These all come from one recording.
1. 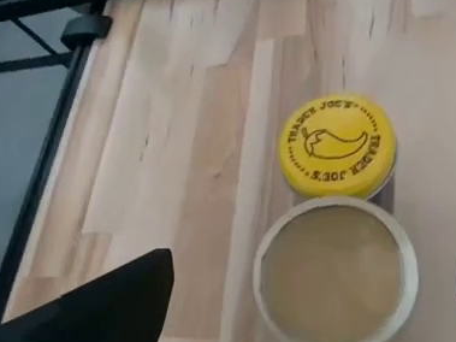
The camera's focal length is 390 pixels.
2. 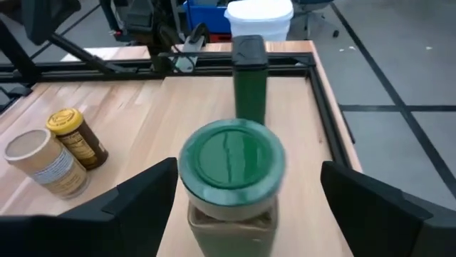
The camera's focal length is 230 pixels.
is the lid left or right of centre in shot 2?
left

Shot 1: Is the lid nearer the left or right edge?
right

